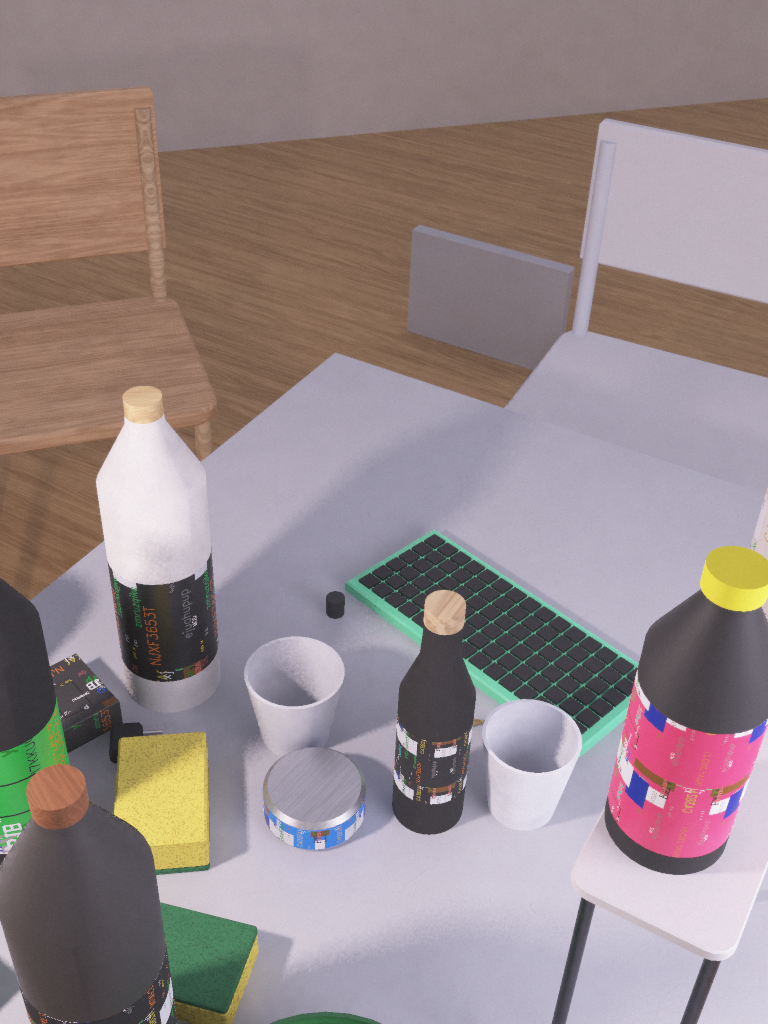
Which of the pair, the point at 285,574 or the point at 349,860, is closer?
the point at 349,860

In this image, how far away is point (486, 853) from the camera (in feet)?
3.144

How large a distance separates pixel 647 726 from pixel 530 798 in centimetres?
39.2

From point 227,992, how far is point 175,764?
204 mm

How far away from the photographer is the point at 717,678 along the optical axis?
53.3cm

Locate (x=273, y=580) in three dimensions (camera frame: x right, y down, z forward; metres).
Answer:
(-0.114, 0.071, 1.212)

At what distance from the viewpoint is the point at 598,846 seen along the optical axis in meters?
0.626

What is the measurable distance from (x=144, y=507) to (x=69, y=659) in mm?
227

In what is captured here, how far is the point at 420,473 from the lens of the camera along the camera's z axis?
1.368 metres

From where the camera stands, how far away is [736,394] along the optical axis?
2.011 m

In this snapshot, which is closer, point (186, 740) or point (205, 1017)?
point (205, 1017)

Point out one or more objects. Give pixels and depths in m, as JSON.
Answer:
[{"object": "cup", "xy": [528, 749], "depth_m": 1.001}, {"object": "can", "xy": [314, 798], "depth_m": 0.953}]

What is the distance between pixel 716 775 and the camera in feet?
1.851

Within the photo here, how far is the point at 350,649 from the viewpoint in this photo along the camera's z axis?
3.731 ft

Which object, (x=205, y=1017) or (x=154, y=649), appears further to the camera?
(x=154, y=649)

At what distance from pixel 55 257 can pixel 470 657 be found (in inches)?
52.25

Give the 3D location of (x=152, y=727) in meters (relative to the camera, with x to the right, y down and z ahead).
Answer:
(-0.207, 0.193, 1.051)

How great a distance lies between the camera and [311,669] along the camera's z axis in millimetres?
1049
